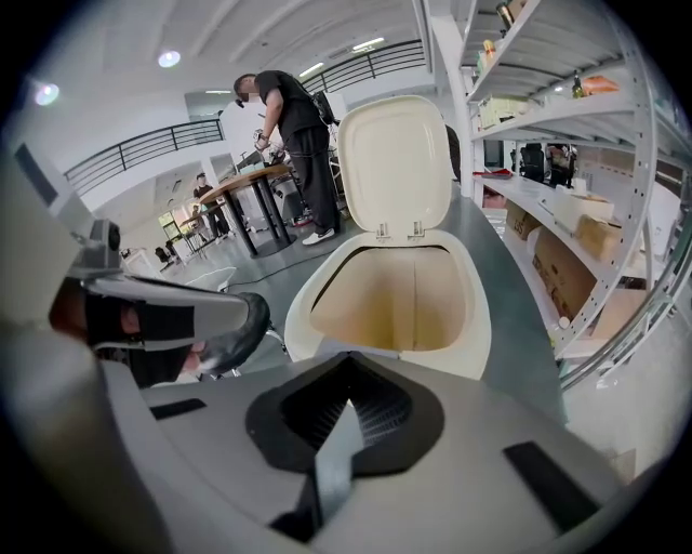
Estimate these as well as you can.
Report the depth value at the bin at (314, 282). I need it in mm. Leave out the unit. 224
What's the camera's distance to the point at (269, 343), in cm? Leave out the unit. 62.8
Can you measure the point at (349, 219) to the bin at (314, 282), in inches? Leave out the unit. 67.5
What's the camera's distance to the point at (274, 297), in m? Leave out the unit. 0.918
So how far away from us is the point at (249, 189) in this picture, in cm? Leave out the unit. 220.5
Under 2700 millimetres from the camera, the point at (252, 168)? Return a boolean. True
